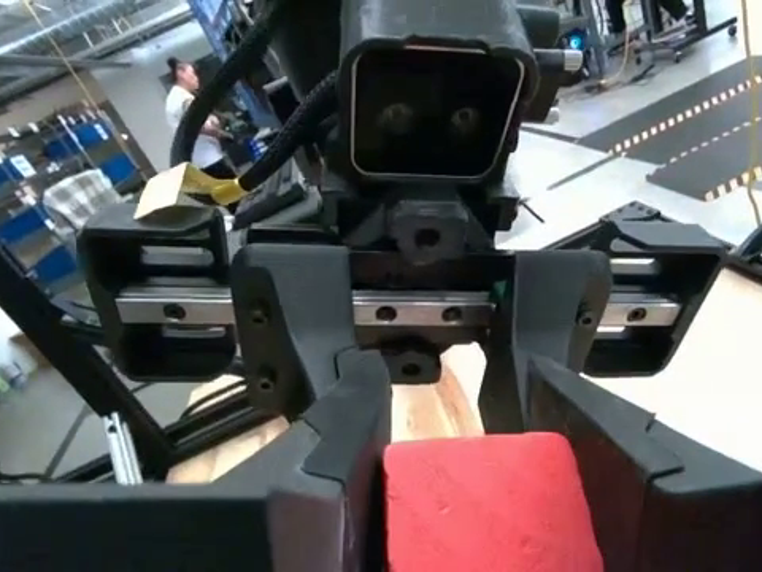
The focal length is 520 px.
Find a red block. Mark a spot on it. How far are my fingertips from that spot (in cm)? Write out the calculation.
Where the fingertips would meet: pixel (465, 379), depth ≈ 10.9 cm
Red block: pixel (486, 502), depth ≈ 7.6 cm
Ahead = object depth - fingertip depth = 7.6 - 10.9 = -3.3 cm
Right of the fingertips ≈ 0.0 cm
Down from the fingertips ≈ 1.3 cm
Straight-line distance = √(ahead² + right² + down²) = √((-3.3)² + 0.0² + 1.3²) = 3.5 cm
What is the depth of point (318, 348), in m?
0.13
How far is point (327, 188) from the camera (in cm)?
15.3
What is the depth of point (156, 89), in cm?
476.3
